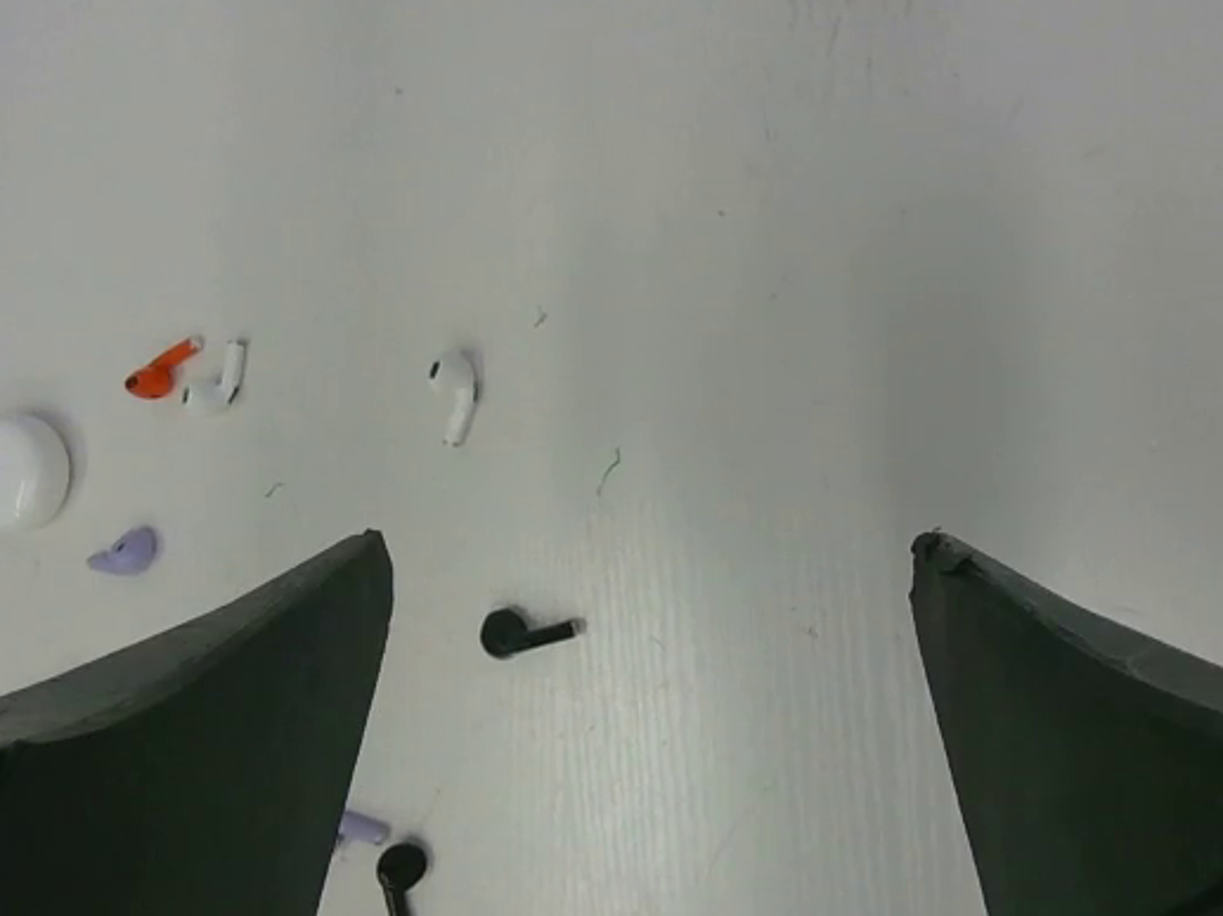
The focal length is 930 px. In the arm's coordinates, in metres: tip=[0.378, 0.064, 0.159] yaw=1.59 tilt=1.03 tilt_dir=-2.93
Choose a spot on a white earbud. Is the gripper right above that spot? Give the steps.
White earbud: pixel (453, 375)
Spot straight below the gripper: (796, 549)
Offset right in the image ≈ -0.119 m
Offset up in the image ≈ 0.060 m
Image right, in the arm's axes = (cos(yaw), sin(yaw)) = (cos(1.59), sin(1.59)) = (-0.019, 1.000)
Image up, in the arm's axes = (-sin(yaw), cos(yaw)) = (-1.000, -0.019)
Move = offset right * image right + offset up * image up = -0.119 * (-0.019, 1.000) + 0.060 * (-1.000, -0.019) = (-0.058, -0.120) m
Target = tip + move = (0.378, 0.064) + (-0.058, -0.120) = (0.320, -0.056) m
Distance to move = sqrt((-0.058)^2 + (-0.120)^2) = 0.133 m
Lined up (within 0.02 m)? 0.133 >= 0.02, so no
